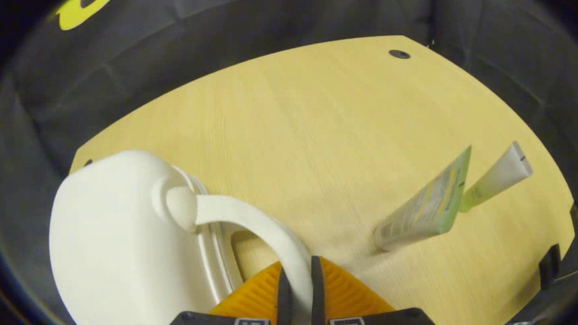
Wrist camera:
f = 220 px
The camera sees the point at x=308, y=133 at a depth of 372 mm.
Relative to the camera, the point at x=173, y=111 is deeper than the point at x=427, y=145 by 182 mm.
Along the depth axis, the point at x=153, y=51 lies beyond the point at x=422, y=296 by 391 mm.
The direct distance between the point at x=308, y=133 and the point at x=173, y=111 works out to 382 mm.
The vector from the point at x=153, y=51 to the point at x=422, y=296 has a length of 1033 mm.
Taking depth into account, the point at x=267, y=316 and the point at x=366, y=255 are 200 mm apart.
